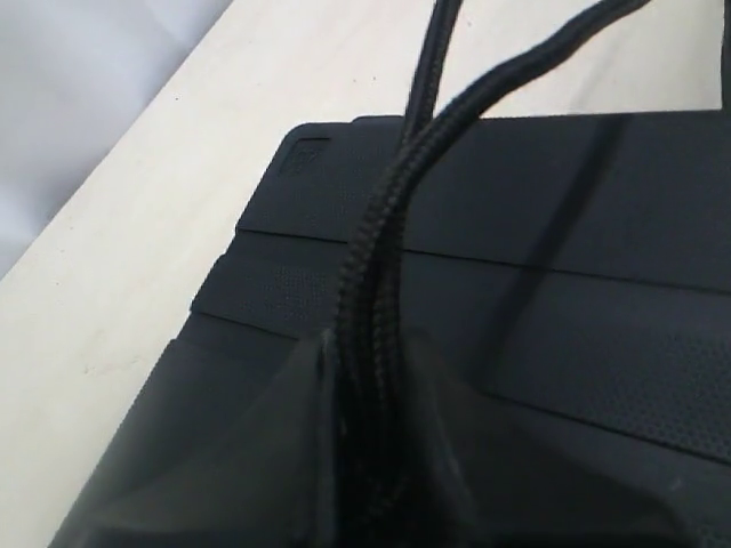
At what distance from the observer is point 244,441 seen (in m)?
0.08

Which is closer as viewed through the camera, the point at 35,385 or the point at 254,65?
the point at 35,385

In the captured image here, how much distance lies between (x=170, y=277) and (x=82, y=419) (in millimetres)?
86

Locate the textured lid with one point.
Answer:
[570,252]

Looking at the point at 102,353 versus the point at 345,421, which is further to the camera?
the point at 102,353

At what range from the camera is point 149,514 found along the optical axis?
0.06 m

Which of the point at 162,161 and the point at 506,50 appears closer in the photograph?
the point at 506,50

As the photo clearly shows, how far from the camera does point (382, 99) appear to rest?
1.075ft

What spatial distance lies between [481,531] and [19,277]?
0.44 meters

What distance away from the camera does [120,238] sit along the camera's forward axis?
375 mm

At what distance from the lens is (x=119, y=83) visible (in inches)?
17.32

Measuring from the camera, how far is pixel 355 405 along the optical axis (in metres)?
0.08

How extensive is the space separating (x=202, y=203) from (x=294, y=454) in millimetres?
303

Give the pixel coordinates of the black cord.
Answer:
(383, 262)

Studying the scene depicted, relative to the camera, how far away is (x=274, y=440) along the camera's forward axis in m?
0.07

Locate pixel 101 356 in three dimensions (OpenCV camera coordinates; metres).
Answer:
(-0.147, 0.061, 0.318)

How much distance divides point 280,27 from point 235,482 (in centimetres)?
41.8

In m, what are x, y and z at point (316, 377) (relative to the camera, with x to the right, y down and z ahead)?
(-0.008, 0.021, 0.094)

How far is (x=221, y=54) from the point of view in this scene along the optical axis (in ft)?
1.48
